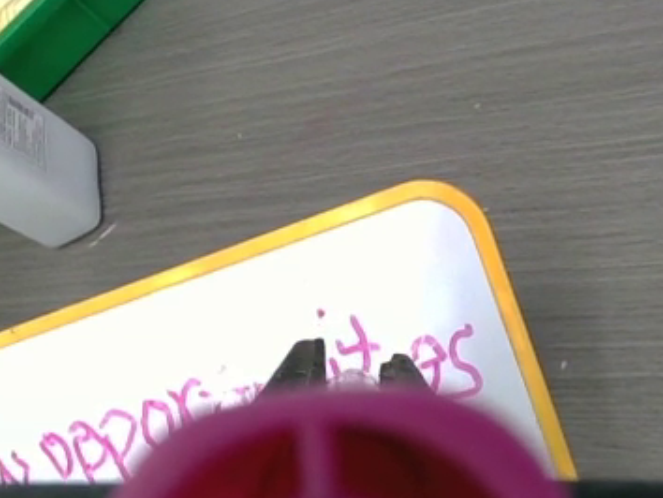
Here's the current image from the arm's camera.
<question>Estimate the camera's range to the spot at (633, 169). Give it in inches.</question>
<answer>13 in</answer>
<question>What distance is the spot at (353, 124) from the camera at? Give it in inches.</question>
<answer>17 in</answer>
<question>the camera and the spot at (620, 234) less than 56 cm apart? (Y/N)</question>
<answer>Y</answer>
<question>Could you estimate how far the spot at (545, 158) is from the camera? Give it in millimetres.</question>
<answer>364 mm</answer>
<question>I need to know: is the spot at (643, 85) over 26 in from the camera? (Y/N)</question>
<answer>N</answer>
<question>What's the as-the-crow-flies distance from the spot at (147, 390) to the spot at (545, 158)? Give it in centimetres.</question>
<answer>22 cm</answer>
